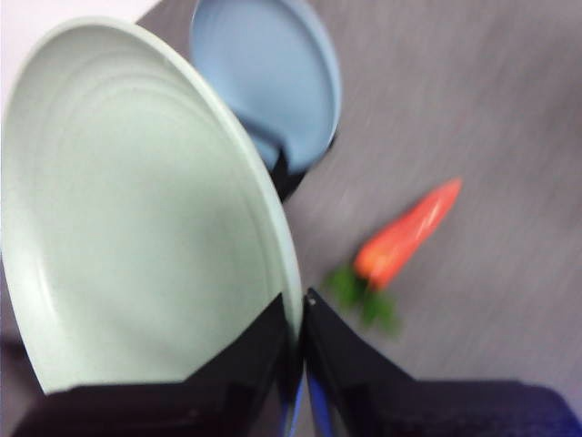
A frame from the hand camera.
Operator: Quick one: depth of the spot at pixel (133, 275) (millimetres)? Number only.
Robot: 190
Operator: So how far away from us is the spot at pixel (560, 243) in this picture (millimetres)? Number only.
Robot: 393
Operator: At what distance from the camera does the spot at pixel (330, 69) appear (millimetres)? Number only.
Robot: 384
Operator: Need depth of the spot at pixel (424, 323) from the camera. [millimetres] Number only.
Robot: 390
Operator: Checking: how far is the spot at pixel (443, 375) from my camera right now (millimetres)? Number only.
Robot: 369
Operator: I'd like the distance from the camera to the spot at pixel (542, 271). [millimetres] Number only.
Robot: 386
Operator: distance camera the spot at pixel (350, 287)
[millimetres] Number only.
Robot: 390
